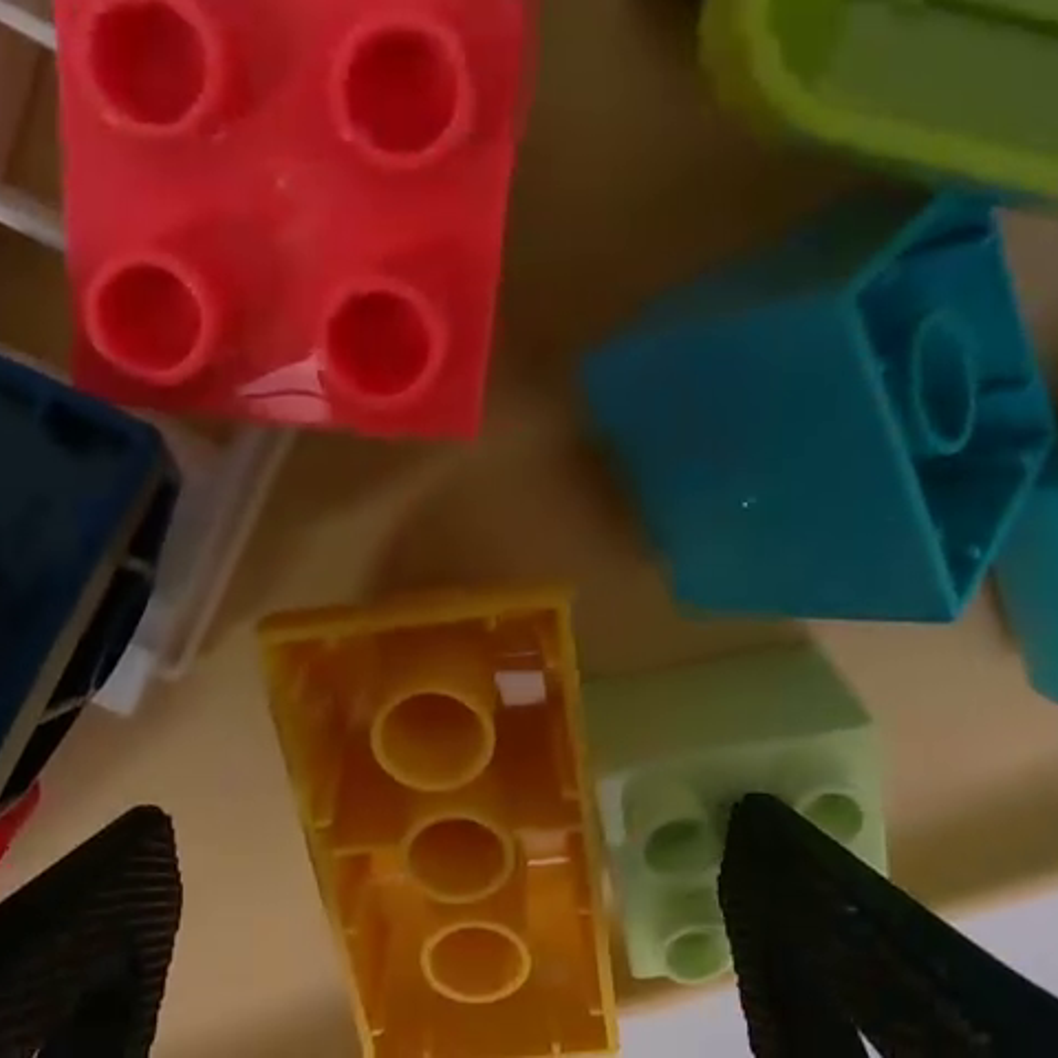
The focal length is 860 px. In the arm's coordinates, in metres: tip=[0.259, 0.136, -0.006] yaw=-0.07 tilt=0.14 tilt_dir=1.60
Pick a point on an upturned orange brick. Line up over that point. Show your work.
Upturned orange brick: at (457, 858)
Going straight down, the gripper lands at: (453, 849)
Gap right in the picture ≈ 0.001 m
Gap up in the picture ≈ 0.004 m
Picture right, in the arm's axes = (cos(yaw), sin(yaw)) = (cos(-0.07), sin(-0.07)) = (0.998, -0.070)
Picture up, in the arm's axes = (-sin(yaw), cos(yaw)) = (0.070, 0.998)
Move = gap right × picture right + gap up × picture up = 0.001 × (0.998, -0.070) + 0.004 × (0.070, 0.998) = (0.001, 0.004) m
New position = tip + move = (0.259, 0.136) + (0.001, 0.004) = (0.260, 0.140) m
Length of the move = √(0.001² + 0.004²) = 0.004 m
Lined up to begin with (within 0.02 m)? 0.004 < 0.02, so yes
